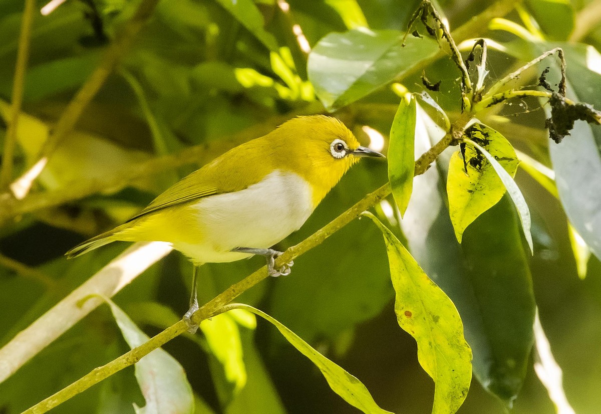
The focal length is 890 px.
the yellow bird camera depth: 28.4 centimetres
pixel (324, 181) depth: 29.6 centimetres
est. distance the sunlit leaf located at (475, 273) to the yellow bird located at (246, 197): 7.6 centimetres
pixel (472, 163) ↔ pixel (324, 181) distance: 8.1 centimetres
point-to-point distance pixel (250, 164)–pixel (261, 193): 1.5 centimetres
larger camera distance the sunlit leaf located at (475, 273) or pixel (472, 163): the sunlit leaf located at (475, 273)
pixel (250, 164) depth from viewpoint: 29.3 centimetres
